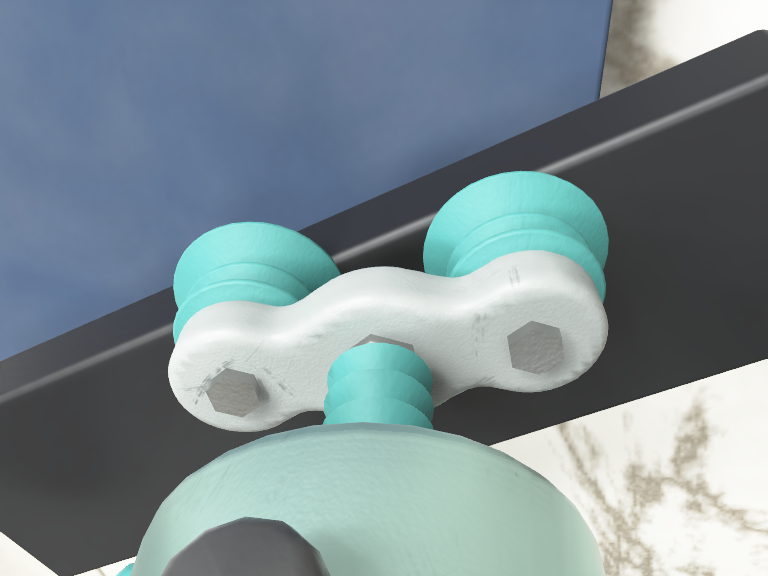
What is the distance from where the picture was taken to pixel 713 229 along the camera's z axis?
0.126m

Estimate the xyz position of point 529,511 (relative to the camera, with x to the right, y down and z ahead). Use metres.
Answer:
(0.013, 0.020, 0.066)

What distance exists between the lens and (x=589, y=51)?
17.7 centimetres

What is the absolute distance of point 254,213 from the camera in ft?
0.681

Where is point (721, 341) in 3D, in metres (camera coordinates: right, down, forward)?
(0.066, 0.010, 0.141)

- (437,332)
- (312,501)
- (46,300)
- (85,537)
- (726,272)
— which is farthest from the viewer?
(46,300)

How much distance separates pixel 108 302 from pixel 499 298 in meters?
0.161

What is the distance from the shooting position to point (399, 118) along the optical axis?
0.189 metres

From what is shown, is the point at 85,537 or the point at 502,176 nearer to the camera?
the point at 502,176

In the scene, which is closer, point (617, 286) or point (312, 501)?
point (312, 501)

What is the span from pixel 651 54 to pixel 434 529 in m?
0.191

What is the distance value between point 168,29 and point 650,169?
122 millimetres

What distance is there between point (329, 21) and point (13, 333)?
148mm

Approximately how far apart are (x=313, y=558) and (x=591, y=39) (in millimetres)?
161

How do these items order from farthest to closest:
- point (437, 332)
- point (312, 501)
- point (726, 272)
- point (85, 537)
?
point (85, 537), point (726, 272), point (437, 332), point (312, 501)

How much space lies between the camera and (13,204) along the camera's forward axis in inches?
8.21

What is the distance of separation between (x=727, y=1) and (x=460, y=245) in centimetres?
13.9

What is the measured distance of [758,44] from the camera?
118 millimetres

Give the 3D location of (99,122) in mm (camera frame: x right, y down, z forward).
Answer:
(-76, -44, 193)

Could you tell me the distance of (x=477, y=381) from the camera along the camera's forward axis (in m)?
0.114

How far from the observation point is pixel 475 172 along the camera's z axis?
0.428 ft

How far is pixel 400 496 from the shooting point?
6.1 centimetres

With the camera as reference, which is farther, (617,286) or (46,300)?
(46,300)
